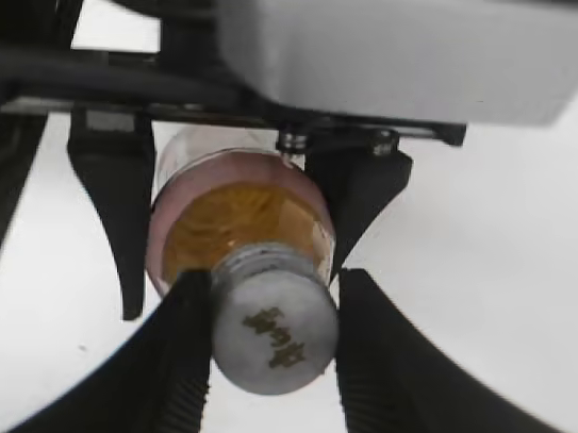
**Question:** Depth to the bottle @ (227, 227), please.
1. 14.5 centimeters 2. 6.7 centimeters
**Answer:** 1

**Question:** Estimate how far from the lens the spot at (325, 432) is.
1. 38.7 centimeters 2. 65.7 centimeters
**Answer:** 1

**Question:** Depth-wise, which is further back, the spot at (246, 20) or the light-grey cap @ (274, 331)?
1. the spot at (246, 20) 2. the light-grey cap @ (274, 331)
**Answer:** 2

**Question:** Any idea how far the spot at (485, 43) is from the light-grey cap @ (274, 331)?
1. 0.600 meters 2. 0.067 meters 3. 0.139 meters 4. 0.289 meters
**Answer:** 2

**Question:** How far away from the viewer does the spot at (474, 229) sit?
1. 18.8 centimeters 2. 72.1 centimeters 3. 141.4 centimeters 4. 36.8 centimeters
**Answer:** 4

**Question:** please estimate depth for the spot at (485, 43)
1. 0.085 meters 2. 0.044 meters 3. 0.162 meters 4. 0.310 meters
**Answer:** 1

